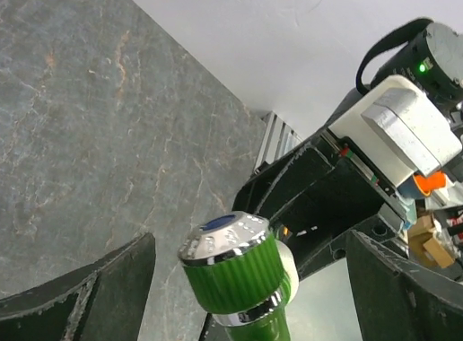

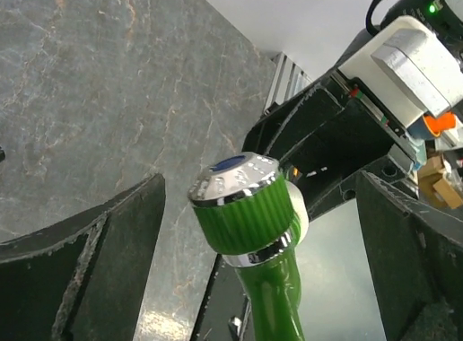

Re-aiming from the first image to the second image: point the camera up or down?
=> Down
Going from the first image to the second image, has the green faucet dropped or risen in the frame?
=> Risen
